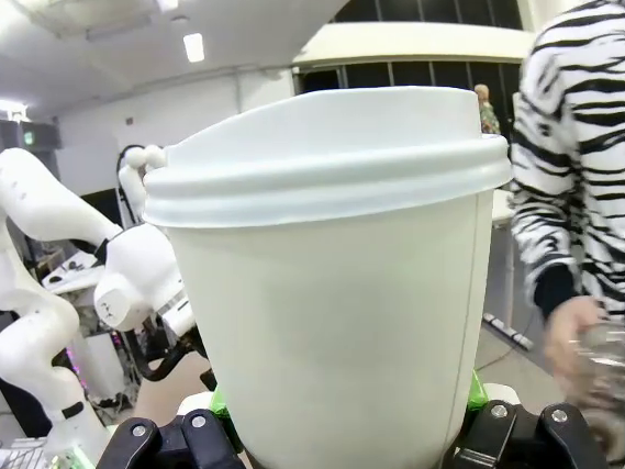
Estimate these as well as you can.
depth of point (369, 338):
6.9 centimetres
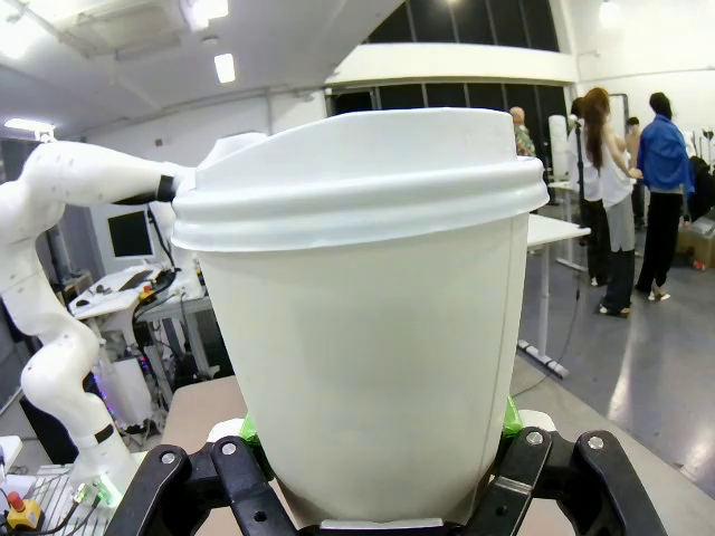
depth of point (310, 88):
595.9 centimetres
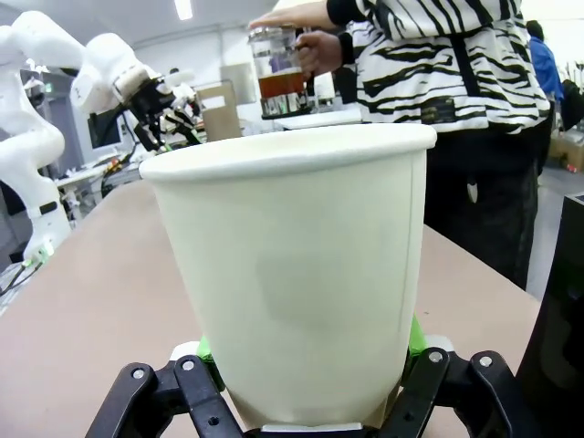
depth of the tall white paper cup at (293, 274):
6.8 centimetres
